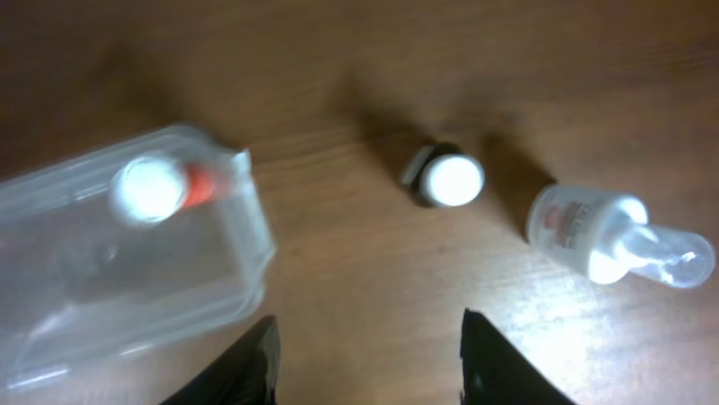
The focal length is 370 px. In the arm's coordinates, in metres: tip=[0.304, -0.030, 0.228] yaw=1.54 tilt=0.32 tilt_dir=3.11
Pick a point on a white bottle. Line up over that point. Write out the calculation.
White bottle: pixel (588, 228)
Going straight down, the gripper lands at: (358, 211)
Gap right in the image ≈ 0.155 m
Gap up in the image ≈ 0.002 m
Image right, in the arm's axes = (cos(yaw), sin(yaw)) = (cos(1.54), sin(1.54)) = (0.031, 1.000)
Image up, in the arm's axes = (-sin(yaw), cos(yaw)) = (-1.000, 0.031)
Move = gap right × image right + gap up × image up = 0.155 × (0.031, 1.000) + 0.002 × (-1.000, 0.031) = (0.003, 0.155) m
Target = tip + move = (0.304, -0.030) + (0.003, 0.155) = (0.307, 0.125) m
Length of the move = √(0.003² + 0.155²) = 0.155 m
Already lined up (within 0.02 m)? 0.155 ≥ 0.02, so no
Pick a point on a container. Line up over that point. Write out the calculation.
Container: pixel (116, 287)
Going straight down, the gripper lands at: (358, 211)
Gap right in the image ≈ -0.231 m
Gap up in the image ≈ -0.074 m
Image right, in the arm's axes = (cos(yaw), sin(yaw)) = (cos(1.54), sin(1.54)) = (0.031, 1.000)
Image up, in the arm's axes = (-sin(yaw), cos(yaw)) = (-1.000, 0.031)
Move = gap right × image right + gap up × image up = -0.231 × (0.031, 1.000) + (-0.074) × (-1.000, 0.031) = (0.067, -0.233) m
Target = tip + move = (0.304, -0.030) + (0.067, -0.233) = (0.371, -0.263) m
Length of the move = √(0.067² + (-0.233)²) = 0.242 m
Already lined up (within 0.02 m)? 0.242 ≥ 0.02, so no
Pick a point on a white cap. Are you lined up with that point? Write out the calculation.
White cap: pixel (151, 183)
Going straight down, the gripper lands at: (358, 211)
Gap right in the image ≈ -0.109 m
Gap up in the image ≈ 0.034 m
Image right, in the arm's axes = (cos(yaw), sin(yaw)) = (cos(1.54), sin(1.54)) = (0.031, 1.000)
Image up, in the arm's axes = (-sin(yaw), cos(yaw)) = (-1.000, 0.031)
Move = gap right × image right + gap up × image up = -0.109 × (0.031, 1.000) + 0.034 × (-1.000, 0.031) = (-0.037, -0.108) m
Target = tip + move = (0.304, -0.030) + (-0.037, -0.108) = (0.267, -0.138) m
Length of the move = √((-0.037)² + (-0.108)²) = 0.114 m
Lined up (within 0.02 m)? 0.114 ≥ 0.02, so no
